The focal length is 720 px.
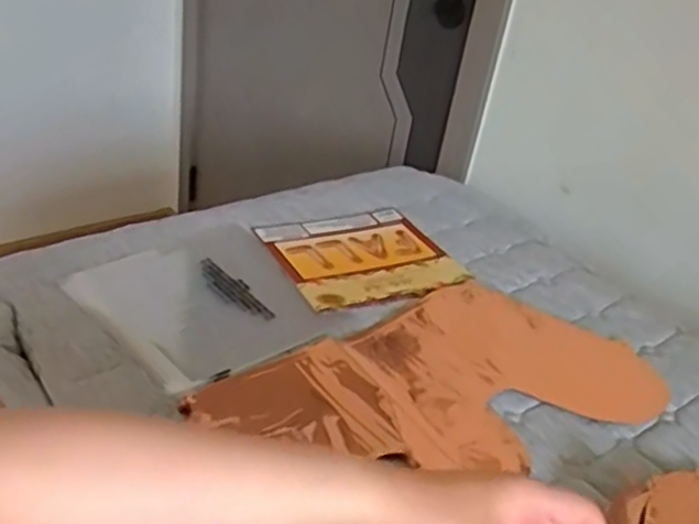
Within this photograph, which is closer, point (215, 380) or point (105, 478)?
point (105, 478)

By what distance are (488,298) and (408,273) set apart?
0.283ft

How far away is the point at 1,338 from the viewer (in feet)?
1.979

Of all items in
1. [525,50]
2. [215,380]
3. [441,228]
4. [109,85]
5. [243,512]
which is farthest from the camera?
[109,85]

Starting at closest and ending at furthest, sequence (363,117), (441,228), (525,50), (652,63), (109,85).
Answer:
(441,228)
(652,63)
(525,50)
(109,85)
(363,117)

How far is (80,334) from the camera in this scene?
61.4cm

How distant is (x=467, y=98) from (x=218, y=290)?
63.4 centimetres

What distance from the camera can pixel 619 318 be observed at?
29.82 inches

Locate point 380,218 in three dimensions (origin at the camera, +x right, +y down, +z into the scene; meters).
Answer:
(0.036, -0.052, 0.864)

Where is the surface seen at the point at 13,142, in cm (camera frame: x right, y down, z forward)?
(-84.8, -30.2, 177.8)

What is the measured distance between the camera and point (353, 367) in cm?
60.7

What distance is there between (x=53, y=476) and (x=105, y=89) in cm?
172.4

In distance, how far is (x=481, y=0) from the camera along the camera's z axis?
110.8 centimetres

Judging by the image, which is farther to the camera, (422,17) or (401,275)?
(422,17)

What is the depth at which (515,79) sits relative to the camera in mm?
1109

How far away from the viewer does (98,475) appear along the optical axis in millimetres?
356

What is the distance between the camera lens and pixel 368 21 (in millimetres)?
2325

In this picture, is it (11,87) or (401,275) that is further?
(11,87)

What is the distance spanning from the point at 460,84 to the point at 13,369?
828 millimetres

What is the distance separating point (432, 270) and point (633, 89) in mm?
444

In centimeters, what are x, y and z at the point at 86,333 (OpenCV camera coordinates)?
(-22.8, 6.2, 61.4)

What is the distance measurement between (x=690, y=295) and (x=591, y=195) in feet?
0.626

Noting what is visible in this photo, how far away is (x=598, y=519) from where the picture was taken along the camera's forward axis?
16.39 inches
